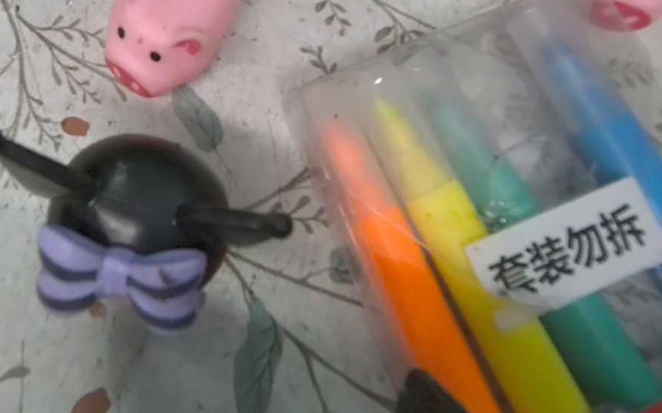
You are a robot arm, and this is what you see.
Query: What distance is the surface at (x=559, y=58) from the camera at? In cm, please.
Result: The surface at (x=559, y=58) has a depth from the camera of 16.2 centimetres.
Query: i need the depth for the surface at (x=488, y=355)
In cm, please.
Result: Relative to the camera, the surface at (x=488, y=355) sits at a depth of 14.6 centimetres.
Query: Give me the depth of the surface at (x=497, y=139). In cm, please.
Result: The distance from the camera to the surface at (x=497, y=139) is 15.4 centimetres.
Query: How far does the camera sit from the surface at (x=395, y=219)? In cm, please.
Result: From the lens, the surface at (x=395, y=219) is about 14.1 centimetres away.
